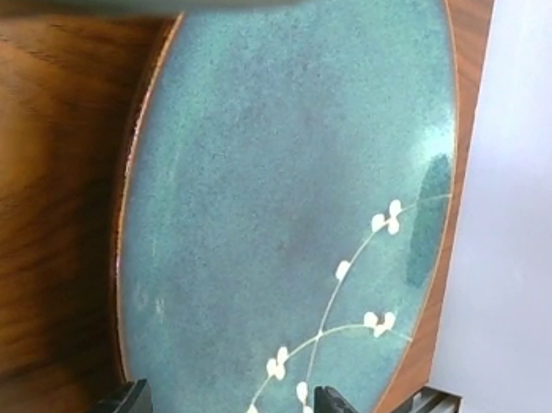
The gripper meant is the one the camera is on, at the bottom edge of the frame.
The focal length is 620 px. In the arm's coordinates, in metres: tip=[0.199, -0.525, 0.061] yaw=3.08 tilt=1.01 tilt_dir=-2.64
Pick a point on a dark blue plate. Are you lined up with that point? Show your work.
Dark blue plate: pixel (289, 177)
Going straight down, the gripper lands at: (126, 357)
Gap right in the image ~ 0.083 m
Gap up in the image ~ 0.036 m
Image right, in the arm's axes = (cos(yaw), sin(yaw)) = (cos(3.08), sin(3.08)) = (-0.998, 0.062)
Image up, in the arm's axes = (-sin(yaw), cos(yaw)) = (-0.062, -0.998)
Move = gap right * image right + gap up * image up = 0.083 * (-0.998, 0.062) + 0.036 * (-0.062, -0.998) = (-0.085, -0.031) m
New position = tip + move = (0.199, -0.525) + (-0.085, -0.031) = (0.114, -0.556) m
Distance to move = sqrt((-0.085)**2 + (-0.031)**2) = 0.090 m
Lined up (within 0.02 m)? 0.090 >= 0.02, so no
